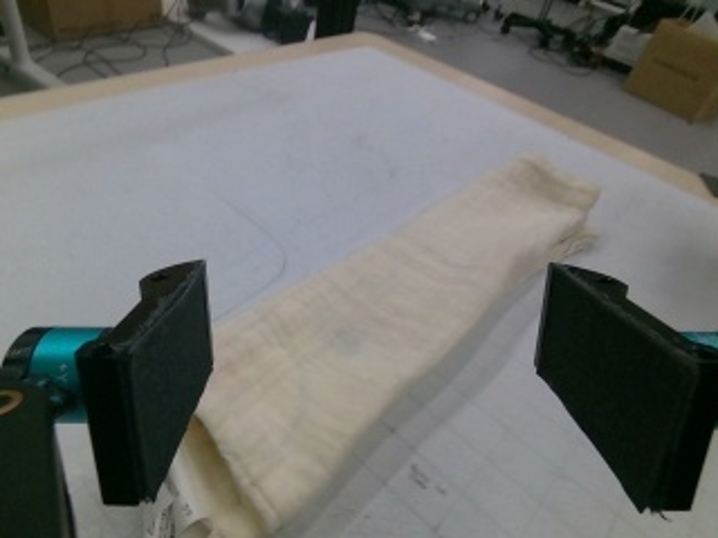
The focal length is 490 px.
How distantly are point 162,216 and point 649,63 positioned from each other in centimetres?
315.2

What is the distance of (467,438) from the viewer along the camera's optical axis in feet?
0.68

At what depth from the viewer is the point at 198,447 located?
16.8cm

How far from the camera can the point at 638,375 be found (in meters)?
0.08

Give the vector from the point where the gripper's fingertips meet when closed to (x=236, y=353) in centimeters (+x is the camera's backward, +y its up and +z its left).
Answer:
(-7.9, -2.6, 5.2)

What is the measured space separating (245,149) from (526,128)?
27.1cm

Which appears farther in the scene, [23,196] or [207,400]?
[23,196]

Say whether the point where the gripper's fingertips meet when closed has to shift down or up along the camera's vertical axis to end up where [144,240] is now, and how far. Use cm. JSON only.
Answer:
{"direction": "up", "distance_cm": 2.3}

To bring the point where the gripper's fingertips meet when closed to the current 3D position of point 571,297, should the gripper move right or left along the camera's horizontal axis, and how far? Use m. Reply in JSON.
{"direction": "right", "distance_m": 0.037}

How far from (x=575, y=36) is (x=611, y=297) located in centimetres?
372.3

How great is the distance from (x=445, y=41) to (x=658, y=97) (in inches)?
48.95

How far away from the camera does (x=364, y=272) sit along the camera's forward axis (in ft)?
0.81

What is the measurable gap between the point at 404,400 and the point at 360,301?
0.163ft

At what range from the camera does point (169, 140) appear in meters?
0.34

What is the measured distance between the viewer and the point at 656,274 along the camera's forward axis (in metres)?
0.33

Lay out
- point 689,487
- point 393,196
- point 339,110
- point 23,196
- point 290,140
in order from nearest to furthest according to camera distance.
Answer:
point 689,487 → point 23,196 → point 393,196 → point 290,140 → point 339,110

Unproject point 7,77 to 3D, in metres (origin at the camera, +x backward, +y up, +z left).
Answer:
(-1.670, 0.695, 1.271)

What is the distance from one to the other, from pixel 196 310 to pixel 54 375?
0.084ft

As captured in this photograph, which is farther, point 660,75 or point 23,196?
point 660,75

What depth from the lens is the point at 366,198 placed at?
1.080ft

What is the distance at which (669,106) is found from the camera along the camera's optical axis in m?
2.71

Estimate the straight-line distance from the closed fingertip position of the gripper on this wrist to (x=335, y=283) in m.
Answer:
0.12

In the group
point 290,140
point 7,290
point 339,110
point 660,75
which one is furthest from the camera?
point 660,75

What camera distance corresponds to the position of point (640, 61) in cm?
276.1

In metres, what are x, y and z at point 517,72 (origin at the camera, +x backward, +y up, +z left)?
(-2.864, 1.134, -0.907)

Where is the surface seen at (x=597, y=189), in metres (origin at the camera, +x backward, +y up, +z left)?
(-0.338, 0.054, -0.160)

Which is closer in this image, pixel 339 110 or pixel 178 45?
pixel 339 110
